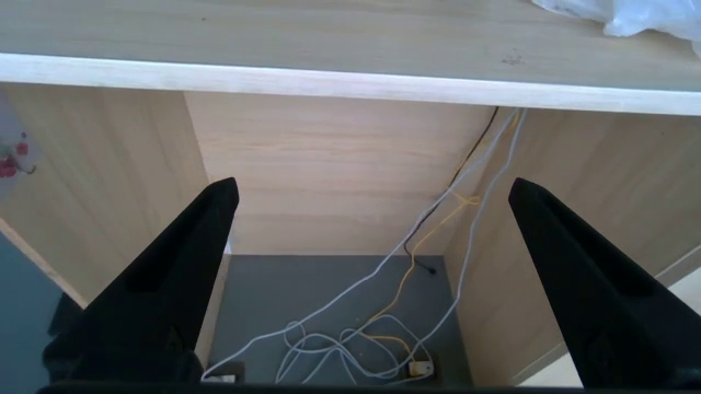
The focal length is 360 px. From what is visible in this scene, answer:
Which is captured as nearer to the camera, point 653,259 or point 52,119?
point 52,119

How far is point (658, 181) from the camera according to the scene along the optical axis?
0.525 meters

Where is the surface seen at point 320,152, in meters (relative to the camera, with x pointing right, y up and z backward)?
(-0.088, 0.135, -0.955)

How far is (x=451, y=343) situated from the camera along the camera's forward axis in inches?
44.90

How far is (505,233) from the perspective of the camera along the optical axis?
36.02 inches

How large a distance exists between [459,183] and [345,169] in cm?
33.2

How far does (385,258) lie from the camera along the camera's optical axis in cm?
130.1

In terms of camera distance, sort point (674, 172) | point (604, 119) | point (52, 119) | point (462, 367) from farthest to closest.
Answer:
point (462, 367), point (604, 119), point (674, 172), point (52, 119)

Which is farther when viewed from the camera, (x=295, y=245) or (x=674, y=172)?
(x=295, y=245)

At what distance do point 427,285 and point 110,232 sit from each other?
0.971 meters

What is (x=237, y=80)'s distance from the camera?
21.5cm

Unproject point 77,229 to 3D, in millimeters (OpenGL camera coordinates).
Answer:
(-361, -33, -467)

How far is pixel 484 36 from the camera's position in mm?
285

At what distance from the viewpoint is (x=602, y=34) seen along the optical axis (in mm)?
307

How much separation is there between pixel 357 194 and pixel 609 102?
2.808ft

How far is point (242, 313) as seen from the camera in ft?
3.773

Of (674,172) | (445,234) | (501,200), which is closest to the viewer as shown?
(674,172)

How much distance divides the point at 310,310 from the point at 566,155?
84.5 cm

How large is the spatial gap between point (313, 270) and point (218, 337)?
14.22 inches

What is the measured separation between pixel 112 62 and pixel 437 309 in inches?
45.61

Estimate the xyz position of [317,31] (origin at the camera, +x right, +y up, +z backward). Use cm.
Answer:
(-2.7, 12.6, -26.2)

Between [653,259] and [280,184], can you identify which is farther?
[280,184]

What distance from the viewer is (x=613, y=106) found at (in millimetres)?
240
